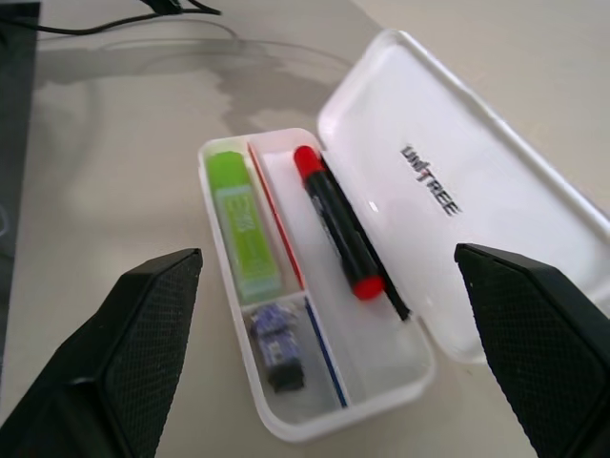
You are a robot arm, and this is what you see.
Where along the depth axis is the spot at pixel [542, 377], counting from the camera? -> It's 6.7 centimeters away.
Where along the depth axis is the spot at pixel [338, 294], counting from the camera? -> It's 21.9 centimeters away.
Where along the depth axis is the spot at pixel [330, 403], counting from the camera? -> It's 18.0 centimeters away.
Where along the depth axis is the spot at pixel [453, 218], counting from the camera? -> It's 19.6 centimeters away.
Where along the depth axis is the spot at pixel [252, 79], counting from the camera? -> It's 36.3 centimeters away.
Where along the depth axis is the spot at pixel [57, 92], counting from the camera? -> It's 33.5 centimeters away.
